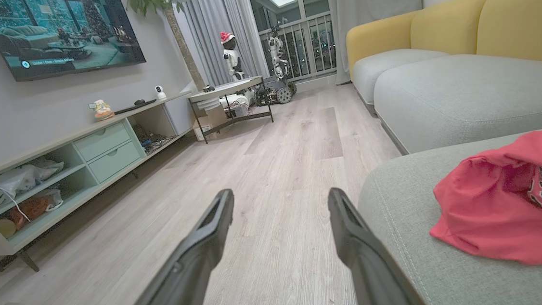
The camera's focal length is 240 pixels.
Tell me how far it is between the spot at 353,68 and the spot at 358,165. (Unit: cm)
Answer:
About 177.9 cm
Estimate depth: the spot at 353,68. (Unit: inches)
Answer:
About 103.3 in
